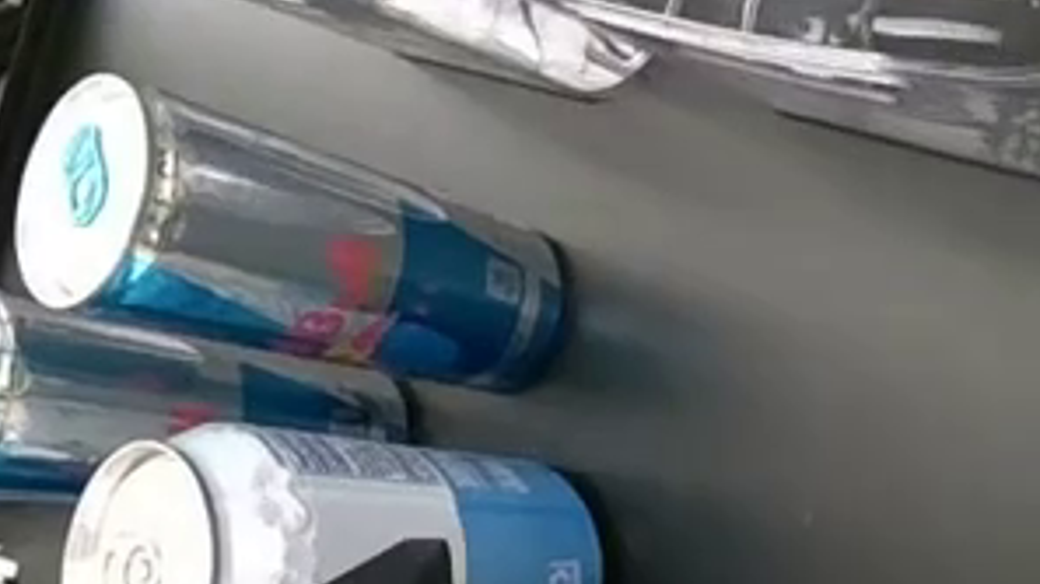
Does the blue-and-silver soda can near column 229, row 515 need moving right or left to be centred horizontally in the frame? -> right
Image-space vertical direction of the blue-and-silver soda can near column 229, row 515 relative to the silver-topped soda can near column 197, row 229: up or down? -> down
Is the silver-topped soda can near column 197, row 229 more than 7.1 centimeters wide from edge to edge? True or false? -> false
